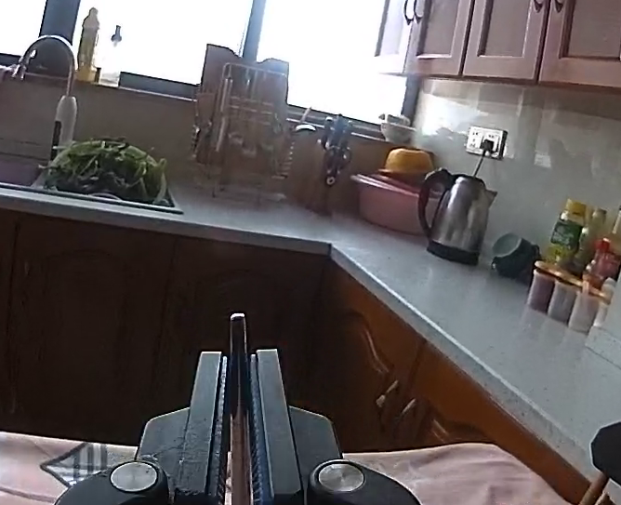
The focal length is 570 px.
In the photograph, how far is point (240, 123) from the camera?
158.1cm

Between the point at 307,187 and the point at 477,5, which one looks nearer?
the point at 477,5

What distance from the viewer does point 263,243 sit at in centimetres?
129.4

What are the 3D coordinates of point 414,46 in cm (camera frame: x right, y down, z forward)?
(31.9, -60.2, 160.8)

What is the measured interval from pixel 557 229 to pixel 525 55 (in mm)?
430

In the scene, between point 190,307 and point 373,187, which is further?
point 373,187

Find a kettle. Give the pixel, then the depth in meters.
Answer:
[455, 206], 1.479 meters

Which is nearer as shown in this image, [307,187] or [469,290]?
[469,290]

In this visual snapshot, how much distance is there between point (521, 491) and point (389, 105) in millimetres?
1741

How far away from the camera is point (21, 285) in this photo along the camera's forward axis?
45.03 inches

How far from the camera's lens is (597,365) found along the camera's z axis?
88.1 centimetres

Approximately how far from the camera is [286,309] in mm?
1357

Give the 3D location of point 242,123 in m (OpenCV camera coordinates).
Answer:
(-0.190, -0.364, 1.584)

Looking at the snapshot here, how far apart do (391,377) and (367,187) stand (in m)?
0.849

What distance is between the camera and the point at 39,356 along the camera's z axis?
1203 millimetres

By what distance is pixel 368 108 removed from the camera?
2081mm

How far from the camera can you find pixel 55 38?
1428mm

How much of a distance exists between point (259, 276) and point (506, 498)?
85.9 cm
